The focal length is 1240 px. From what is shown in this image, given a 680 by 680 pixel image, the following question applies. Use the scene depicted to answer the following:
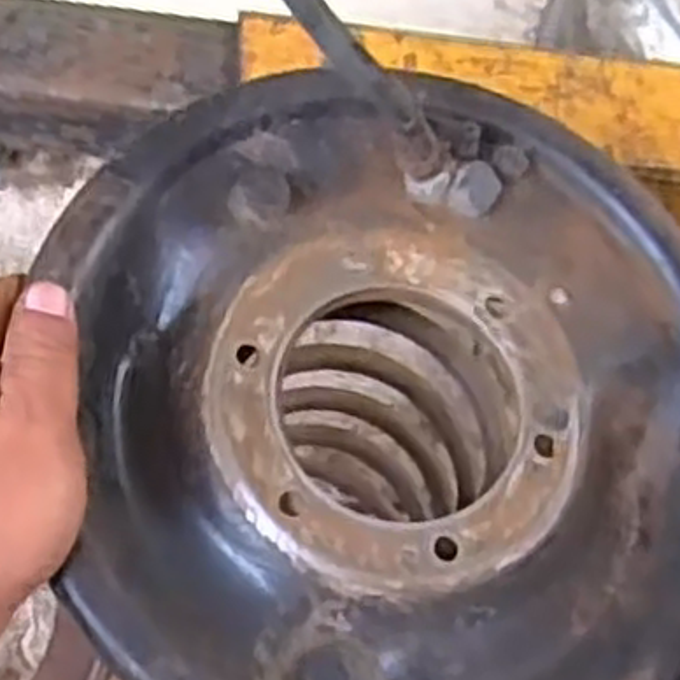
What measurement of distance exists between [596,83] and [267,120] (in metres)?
0.255

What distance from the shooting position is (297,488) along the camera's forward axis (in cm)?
43.2

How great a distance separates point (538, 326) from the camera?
1.557 feet

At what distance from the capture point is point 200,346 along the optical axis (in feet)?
1.480

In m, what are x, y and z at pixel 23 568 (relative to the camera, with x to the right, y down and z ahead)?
(-0.098, 0.071, 0.377)

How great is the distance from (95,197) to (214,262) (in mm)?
50

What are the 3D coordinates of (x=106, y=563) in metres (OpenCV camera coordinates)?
(-0.077, 0.074, 0.404)

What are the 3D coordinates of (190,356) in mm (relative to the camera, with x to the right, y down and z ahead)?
(-55, 6, 450)

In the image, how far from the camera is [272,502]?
42.8cm

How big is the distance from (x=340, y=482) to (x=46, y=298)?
13.94 inches

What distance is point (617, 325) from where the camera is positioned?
0.484 meters

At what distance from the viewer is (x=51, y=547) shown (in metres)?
0.384

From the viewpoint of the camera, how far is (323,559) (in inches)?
16.71

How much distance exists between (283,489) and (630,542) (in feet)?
0.445

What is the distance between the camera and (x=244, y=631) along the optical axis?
42.3 cm

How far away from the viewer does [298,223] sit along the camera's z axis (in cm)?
47.2
